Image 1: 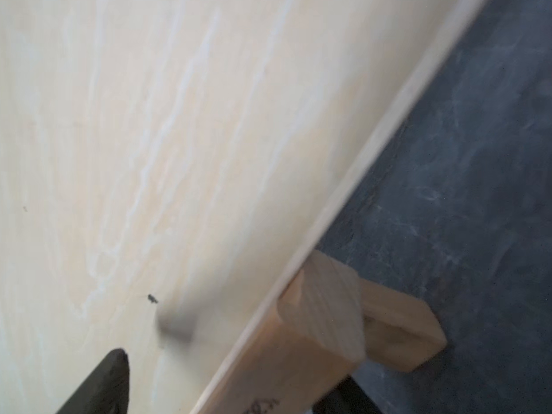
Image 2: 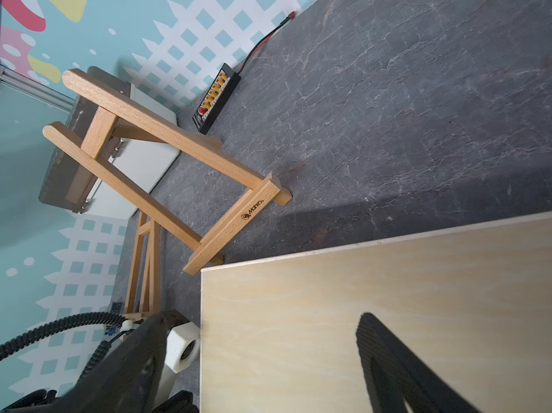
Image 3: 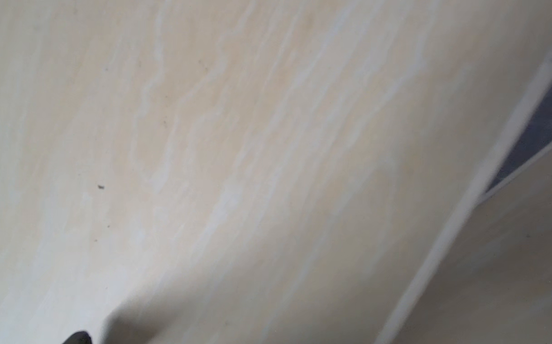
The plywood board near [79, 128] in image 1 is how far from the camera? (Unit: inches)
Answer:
2.4 inches
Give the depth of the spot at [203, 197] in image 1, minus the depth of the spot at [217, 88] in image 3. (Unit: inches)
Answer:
-1.0 inches
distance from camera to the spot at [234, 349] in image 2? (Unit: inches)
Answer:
8.4 inches
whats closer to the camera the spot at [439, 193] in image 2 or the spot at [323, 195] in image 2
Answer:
The spot at [439, 193] in image 2
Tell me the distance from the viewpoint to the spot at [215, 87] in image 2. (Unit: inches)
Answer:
20.7 inches
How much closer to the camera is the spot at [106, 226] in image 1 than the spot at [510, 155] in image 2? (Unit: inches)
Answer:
5.0 inches
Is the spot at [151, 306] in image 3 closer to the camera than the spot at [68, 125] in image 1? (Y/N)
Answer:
N
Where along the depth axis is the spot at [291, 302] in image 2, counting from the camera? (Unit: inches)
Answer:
7.9 inches
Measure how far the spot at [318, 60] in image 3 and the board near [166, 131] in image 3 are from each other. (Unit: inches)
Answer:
1.9 inches
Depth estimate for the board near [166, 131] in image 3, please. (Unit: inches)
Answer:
3.6 inches
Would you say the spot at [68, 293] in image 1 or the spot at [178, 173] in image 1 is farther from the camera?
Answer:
The spot at [68, 293] in image 1
